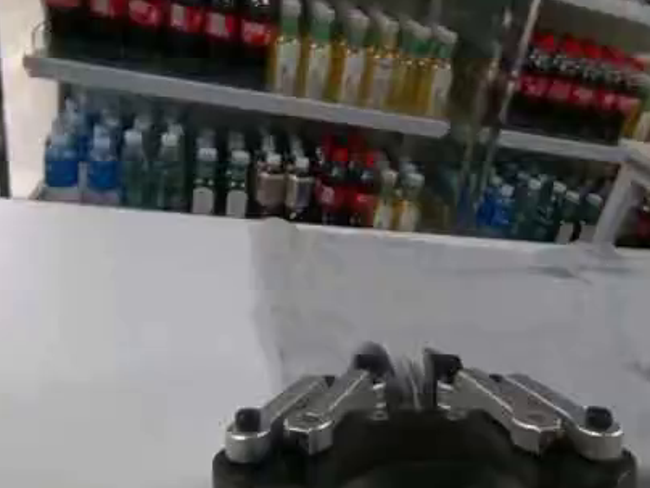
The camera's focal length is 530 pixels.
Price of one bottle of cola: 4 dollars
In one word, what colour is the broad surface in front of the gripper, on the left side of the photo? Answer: White
Tell me the distance between the camera and the point at (388,74). Answer: 117.6 cm
Is the point at (203,311) nearer to the point the photo was taken from than the point at (645,42)? (yes/no) Answer: yes
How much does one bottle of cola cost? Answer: 4 dollars
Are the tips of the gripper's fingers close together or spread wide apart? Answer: Close together
I need to know which is nearer the camera, the spot at (534,324) or the point at (203,169). Answer: the spot at (534,324)
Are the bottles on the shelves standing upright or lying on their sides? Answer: The bottles are standing upright.
